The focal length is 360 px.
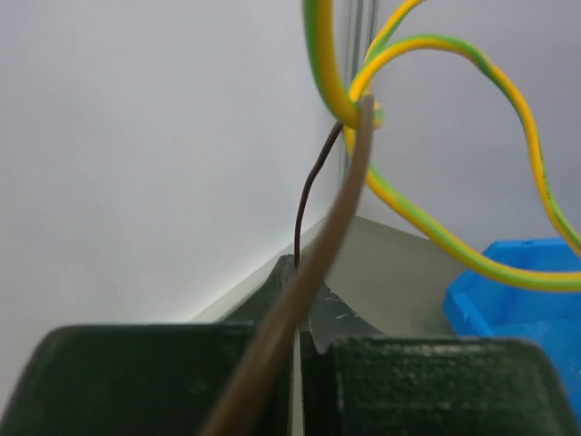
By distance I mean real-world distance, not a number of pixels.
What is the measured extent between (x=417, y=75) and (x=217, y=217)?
350mm

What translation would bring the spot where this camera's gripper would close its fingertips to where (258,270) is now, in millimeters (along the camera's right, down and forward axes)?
(-53, 53, 349)

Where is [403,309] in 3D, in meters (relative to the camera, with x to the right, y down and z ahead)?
(0.130, 0.108, 0.423)

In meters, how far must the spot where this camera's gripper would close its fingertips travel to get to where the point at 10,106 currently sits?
0.220

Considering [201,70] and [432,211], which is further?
[432,211]

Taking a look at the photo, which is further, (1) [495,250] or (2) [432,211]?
(2) [432,211]

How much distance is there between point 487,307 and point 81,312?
1.317 feet

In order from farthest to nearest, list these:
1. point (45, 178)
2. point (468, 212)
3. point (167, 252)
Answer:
point (468, 212), point (167, 252), point (45, 178)

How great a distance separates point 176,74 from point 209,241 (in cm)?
18.4

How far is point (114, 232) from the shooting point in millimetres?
312

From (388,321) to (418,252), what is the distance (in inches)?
6.07

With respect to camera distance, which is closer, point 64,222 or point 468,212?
point 64,222

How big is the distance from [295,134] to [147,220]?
24.1 centimetres

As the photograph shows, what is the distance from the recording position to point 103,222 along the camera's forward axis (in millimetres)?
302

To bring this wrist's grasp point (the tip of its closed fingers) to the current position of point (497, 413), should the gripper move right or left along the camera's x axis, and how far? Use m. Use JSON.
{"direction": "right", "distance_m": 0.016}

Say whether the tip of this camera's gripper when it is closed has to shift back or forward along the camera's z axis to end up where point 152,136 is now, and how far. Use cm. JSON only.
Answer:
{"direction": "forward", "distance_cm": 16.6}

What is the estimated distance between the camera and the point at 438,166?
0.541 m

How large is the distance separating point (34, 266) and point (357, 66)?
482mm

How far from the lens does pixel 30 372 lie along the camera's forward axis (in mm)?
32

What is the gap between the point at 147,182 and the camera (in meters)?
0.324

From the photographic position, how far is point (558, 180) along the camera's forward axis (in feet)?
1.499

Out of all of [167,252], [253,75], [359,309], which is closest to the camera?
[167,252]

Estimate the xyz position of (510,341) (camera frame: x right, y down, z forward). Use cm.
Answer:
(2.0, 1.1, 3.3)

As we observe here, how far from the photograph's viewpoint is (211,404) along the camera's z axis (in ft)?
0.097

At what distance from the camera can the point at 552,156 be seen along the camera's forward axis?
452 mm

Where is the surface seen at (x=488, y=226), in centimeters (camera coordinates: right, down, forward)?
(29.1, 1.2, 52.9)

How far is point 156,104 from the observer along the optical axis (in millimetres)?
310
